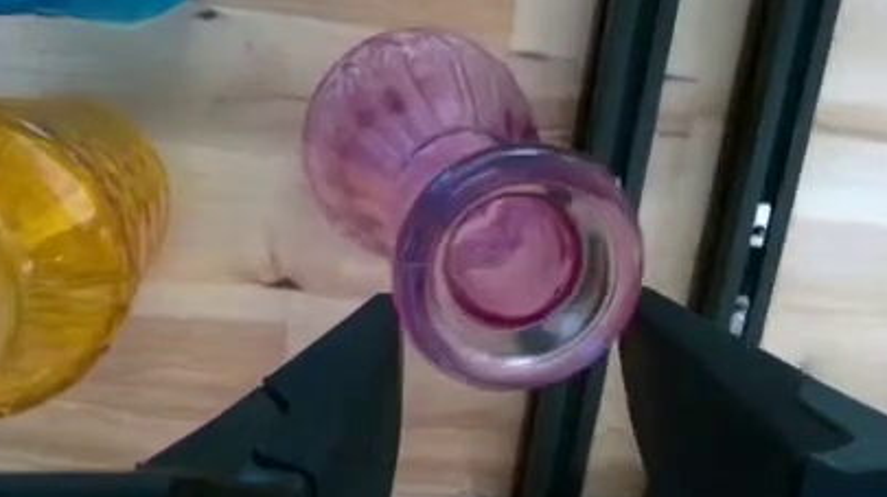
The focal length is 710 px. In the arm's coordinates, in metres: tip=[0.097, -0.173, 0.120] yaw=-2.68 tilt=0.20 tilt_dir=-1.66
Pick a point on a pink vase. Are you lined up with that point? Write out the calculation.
Pink vase: pixel (476, 222)
Where the gripper would land: (514, 321)
Gap right in the picture ≈ -0.007 m
Gap up in the picture ≈ 0.018 m
Picture right, in the arm's axes = (cos(yaw), sin(yaw)) = (cos(-2.68), sin(-2.68)) = (-0.895, -0.445)
Picture up, in the arm's axes = (-sin(yaw), cos(yaw)) = (0.445, -0.895)
Move = gap right × picture right + gap up × picture up = -0.007 × (-0.895, -0.445) + 0.018 × (0.445, -0.895) = (0.014, -0.013) m
New position = tip + move = (0.097, -0.173) + (0.014, -0.013) = (0.111, -0.186) m
Length of the move = √(0.014² + (-0.013)²) = 0.019 m
Lined up (within 0.02 m)? 0.019 < 0.02, so yes
